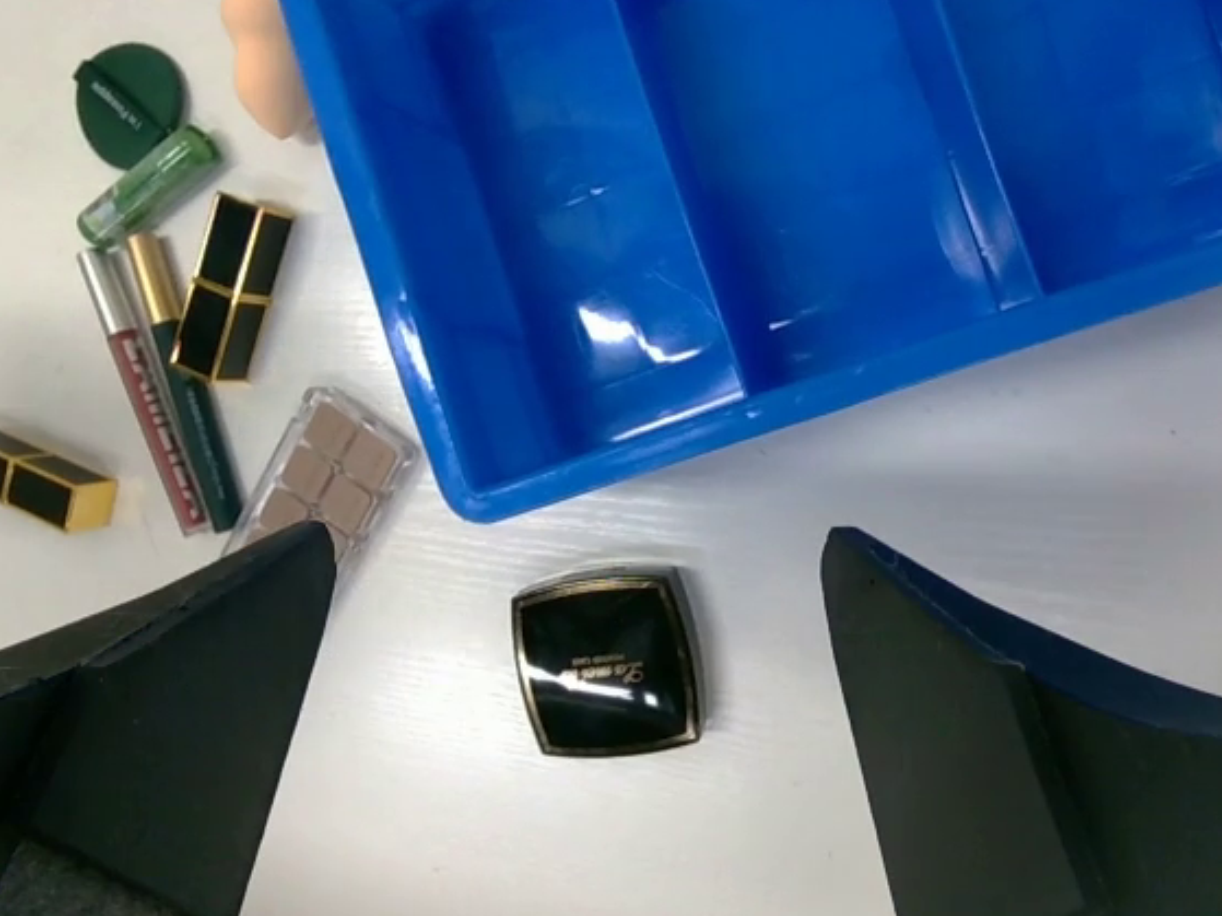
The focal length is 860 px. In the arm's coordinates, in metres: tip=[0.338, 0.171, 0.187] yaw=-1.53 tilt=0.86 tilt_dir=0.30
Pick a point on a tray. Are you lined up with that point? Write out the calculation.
Tray: at (521, 178)
Where the gripper would land if it went straight down: (729, 465)
Gap right in the picture ≈ -0.077 m
Gap up in the picture ≈ 0.106 m
Picture right, in the arm's axes = (cos(yaw), sin(yaw)) = (cos(-1.53), sin(-1.53)) = (0.041, -0.999)
Picture up, in the arm's axes = (-sin(yaw), cos(yaw)) = (0.999, 0.041)
Move = gap right · picture right + gap up · picture up = -0.077 · (0.041, -0.999) + 0.106 · (0.999, 0.041) = (0.103, 0.081) m
New position = tip + move = (0.338, 0.171) + (0.103, 0.081) = (0.441, 0.252) m
Distance to move = √(0.103² + 0.081²) = 0.131 m
Lined up (within 0.02 m)? 0.131 ≥ 0.02, so no
